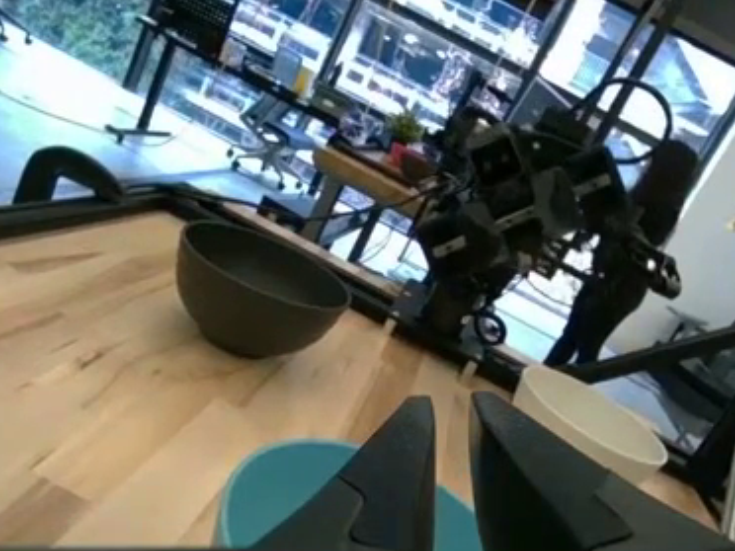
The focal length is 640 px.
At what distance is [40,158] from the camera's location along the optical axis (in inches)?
26.22

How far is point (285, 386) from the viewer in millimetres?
522

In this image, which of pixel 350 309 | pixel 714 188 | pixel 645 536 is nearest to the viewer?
pixel 645 536

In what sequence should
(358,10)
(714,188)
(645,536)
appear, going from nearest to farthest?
1. (645,536)
2. (714,188)
3. (358,10)

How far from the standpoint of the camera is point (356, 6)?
14.577 feet

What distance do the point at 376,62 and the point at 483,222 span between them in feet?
13.717

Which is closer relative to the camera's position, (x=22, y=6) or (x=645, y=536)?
(x=645, y=536)

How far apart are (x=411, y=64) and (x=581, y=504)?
4.648 meters

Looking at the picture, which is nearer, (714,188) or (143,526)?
(143,526)

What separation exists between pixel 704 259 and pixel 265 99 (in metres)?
3.346

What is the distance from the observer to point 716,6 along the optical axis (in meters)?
4.187

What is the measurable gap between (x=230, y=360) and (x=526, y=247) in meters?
0.287

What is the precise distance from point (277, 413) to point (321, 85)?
4191mm

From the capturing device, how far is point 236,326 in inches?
19.55

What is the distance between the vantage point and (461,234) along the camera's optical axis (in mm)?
596

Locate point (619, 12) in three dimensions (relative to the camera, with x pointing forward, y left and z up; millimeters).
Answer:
(4274, -1676, 1742)

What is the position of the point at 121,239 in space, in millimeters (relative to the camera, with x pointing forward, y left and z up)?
(649, 245, 35)

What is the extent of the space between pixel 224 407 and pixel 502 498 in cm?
39.3

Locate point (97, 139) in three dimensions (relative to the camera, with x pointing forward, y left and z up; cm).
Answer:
(439.4, 180.3, 90.7)

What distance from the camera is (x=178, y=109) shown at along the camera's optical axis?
17.118 ft

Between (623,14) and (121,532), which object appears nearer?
(121,532)

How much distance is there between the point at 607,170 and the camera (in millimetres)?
567

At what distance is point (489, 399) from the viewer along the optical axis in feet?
0.330
